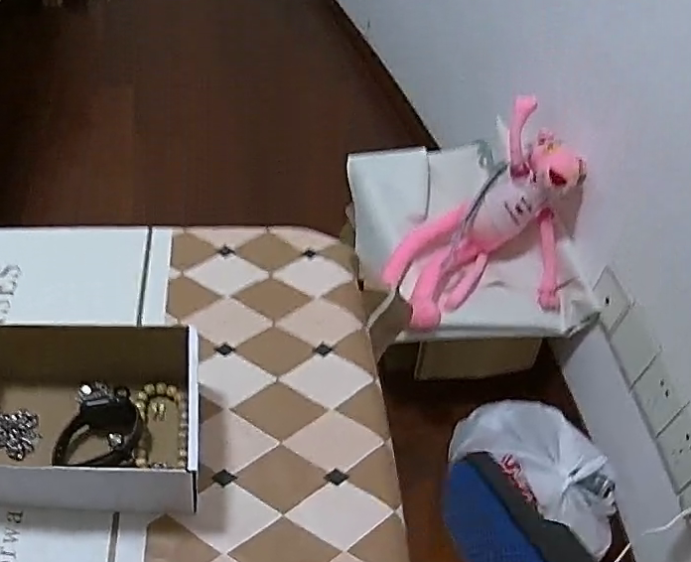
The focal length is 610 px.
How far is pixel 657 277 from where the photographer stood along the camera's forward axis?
2.592ft

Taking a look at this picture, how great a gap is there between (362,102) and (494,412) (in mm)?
1119

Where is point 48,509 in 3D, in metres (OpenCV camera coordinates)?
(-0.204, 0.166, 0.377)

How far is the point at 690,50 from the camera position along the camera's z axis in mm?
666

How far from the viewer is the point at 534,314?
96.3 cm

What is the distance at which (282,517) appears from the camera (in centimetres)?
41.4

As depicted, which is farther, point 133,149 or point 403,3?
point 403,3

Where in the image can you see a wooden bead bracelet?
[156, 406]

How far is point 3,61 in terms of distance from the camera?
1718 millimetres

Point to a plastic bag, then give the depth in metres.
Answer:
[545, 471], 0.779 metres

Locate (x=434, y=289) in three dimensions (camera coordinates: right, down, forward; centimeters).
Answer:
(13.7, 1.3, 93.3)

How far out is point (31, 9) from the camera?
2066mm

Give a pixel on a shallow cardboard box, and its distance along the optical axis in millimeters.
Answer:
(78, 486), 353 millimeters

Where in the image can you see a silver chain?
(11, 431)

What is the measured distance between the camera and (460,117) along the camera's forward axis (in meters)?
1.351

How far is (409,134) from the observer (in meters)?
1.652

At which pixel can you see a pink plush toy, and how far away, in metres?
(495, 222), 0.998 metres

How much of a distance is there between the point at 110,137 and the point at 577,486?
1.327 meters

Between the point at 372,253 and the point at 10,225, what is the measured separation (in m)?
0.789

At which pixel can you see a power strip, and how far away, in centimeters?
(684, 461), 72.7 centimeters

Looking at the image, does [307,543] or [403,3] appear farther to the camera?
[403,3]

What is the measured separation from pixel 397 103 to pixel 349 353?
1.317 m

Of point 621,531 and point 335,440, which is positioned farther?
point 621,531
